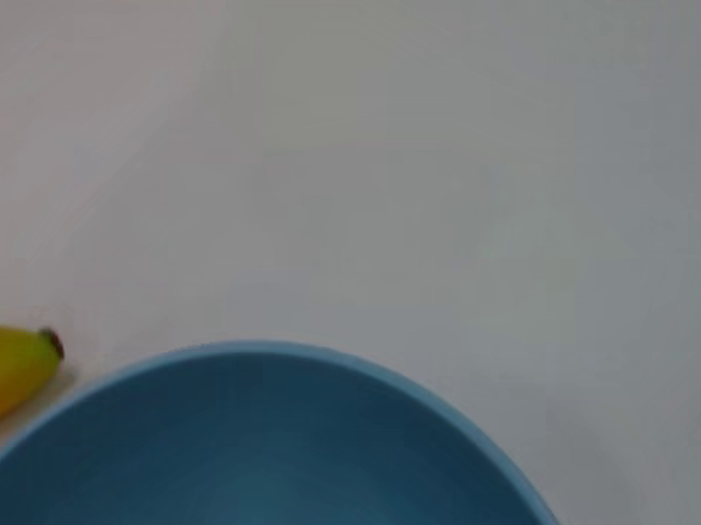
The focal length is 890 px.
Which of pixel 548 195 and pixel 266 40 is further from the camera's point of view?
pixel 266 40

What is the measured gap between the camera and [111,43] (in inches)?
17.15

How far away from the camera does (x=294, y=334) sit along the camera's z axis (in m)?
0.319

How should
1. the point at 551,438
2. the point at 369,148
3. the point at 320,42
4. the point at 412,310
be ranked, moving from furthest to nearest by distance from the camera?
the point at 320,42, the point at 369,148, the point at 412,310, the point at 551,438

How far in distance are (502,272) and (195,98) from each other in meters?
0.168

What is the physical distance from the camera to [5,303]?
0.346 m

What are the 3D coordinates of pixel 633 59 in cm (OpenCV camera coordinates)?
(12.1, -8.7, 38.0)

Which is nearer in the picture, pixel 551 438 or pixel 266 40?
pixel 551 438

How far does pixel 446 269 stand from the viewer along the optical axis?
32.7cm

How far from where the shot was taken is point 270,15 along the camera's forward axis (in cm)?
43.3

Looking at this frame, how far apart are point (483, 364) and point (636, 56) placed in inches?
6.55

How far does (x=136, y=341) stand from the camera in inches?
12.87

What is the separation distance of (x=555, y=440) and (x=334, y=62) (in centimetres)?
20.6

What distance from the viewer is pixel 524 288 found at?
318mm

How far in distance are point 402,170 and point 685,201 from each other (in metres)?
0.109

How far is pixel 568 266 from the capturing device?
32.1 centimetres

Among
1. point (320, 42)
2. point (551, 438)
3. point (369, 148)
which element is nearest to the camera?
point (551, 438)

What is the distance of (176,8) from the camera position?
17.58 inches

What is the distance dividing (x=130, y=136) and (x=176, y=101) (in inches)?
1.07

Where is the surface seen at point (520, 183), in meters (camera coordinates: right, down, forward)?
(0.066, -0.031, 0.348)

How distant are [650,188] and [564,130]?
4.4 centimetres

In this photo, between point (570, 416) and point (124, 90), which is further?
point (124, 90)

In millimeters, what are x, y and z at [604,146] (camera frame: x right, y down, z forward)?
(101, -46, 353)
